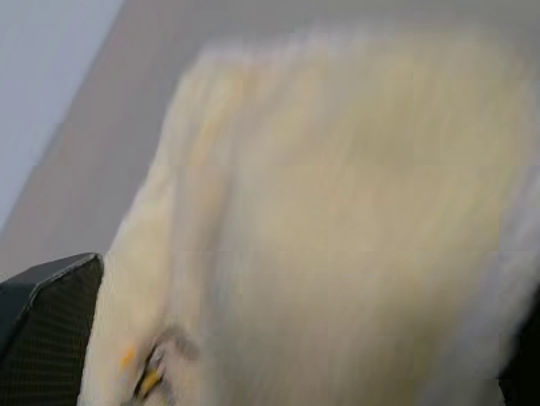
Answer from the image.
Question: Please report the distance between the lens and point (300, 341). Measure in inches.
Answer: roughly 2.9in

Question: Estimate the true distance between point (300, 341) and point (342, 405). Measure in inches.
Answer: roughly 0.4in

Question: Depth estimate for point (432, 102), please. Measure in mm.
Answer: roughly 70mm

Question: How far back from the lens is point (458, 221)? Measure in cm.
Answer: roughly 7.1cm

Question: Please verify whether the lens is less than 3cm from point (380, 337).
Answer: no

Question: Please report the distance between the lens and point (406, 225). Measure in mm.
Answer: roughly 72mm

